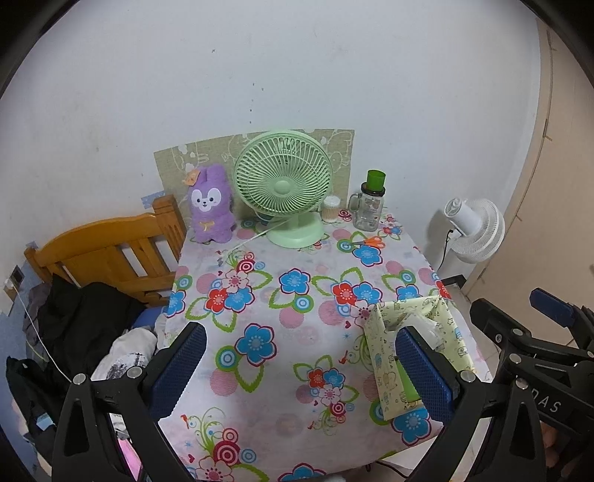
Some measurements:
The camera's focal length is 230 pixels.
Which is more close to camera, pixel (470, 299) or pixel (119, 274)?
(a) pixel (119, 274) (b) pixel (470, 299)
a
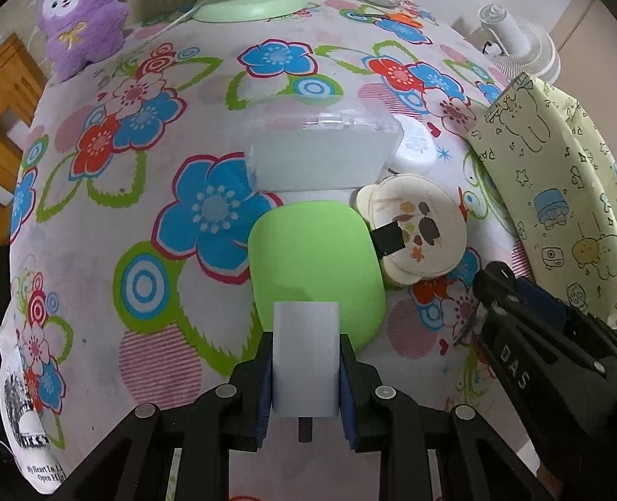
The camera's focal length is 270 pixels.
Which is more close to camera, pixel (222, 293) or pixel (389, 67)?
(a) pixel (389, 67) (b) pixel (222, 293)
b
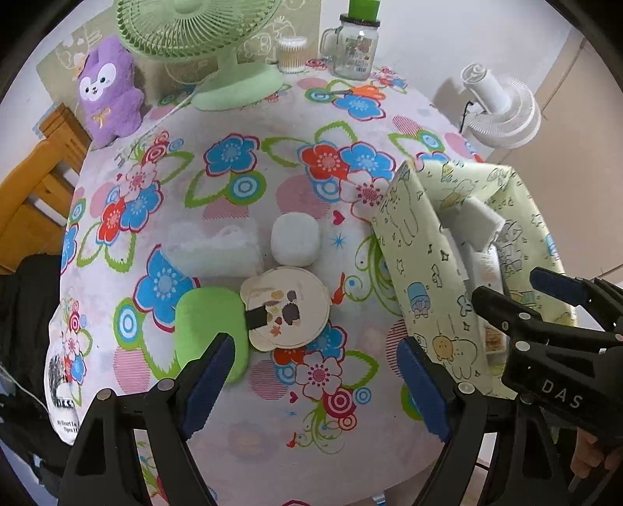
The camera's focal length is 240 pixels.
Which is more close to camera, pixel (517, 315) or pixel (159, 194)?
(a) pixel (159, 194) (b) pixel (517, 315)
b
